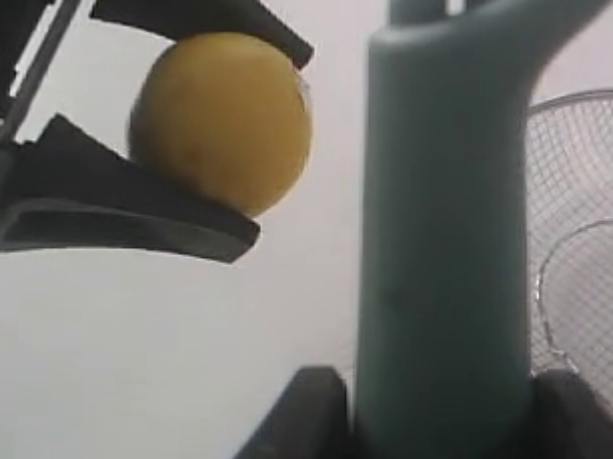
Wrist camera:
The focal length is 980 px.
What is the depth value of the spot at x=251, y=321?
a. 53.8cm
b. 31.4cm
a
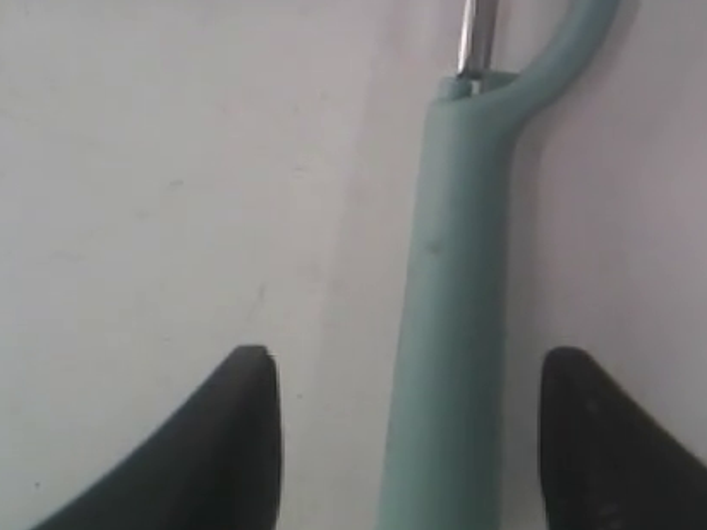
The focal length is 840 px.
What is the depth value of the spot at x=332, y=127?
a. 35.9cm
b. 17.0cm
b
